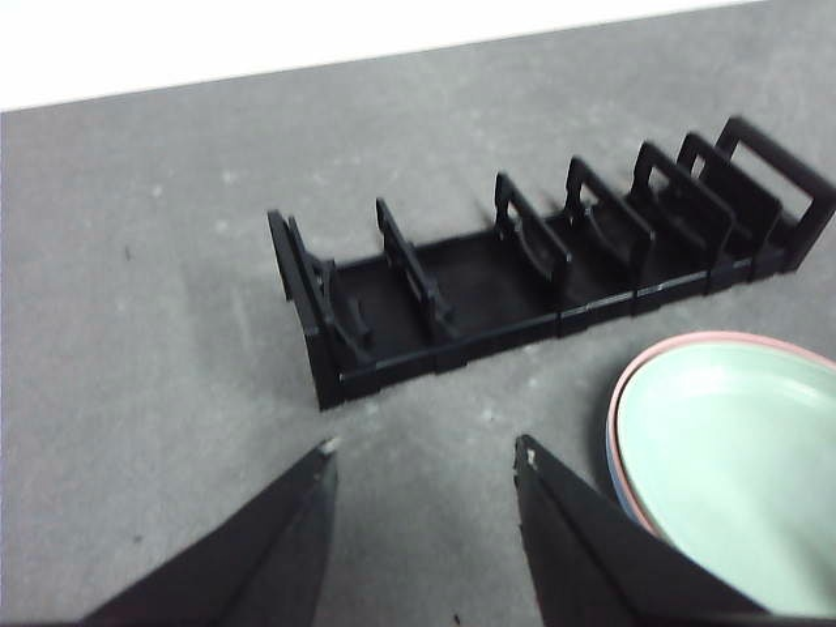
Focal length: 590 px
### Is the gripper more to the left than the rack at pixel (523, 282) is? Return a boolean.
True

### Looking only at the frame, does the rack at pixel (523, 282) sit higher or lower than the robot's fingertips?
Higher

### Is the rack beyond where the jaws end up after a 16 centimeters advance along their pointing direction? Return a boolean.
True

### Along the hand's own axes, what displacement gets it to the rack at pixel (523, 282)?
Right 7.3 centimeters / down 6.7 centimeters / forward 33.6 centimeters

